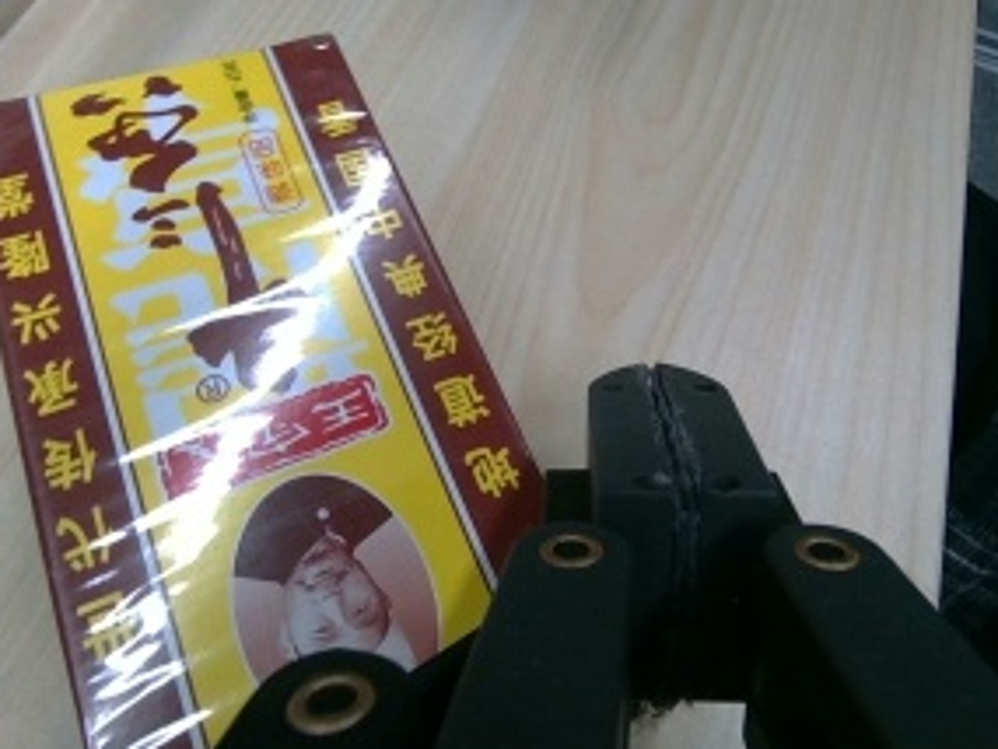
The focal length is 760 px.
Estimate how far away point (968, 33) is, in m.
0.19
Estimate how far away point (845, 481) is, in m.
0.13
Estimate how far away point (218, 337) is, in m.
0.10
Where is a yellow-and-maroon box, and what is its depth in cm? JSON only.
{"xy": [288, 484], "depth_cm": 9.6}
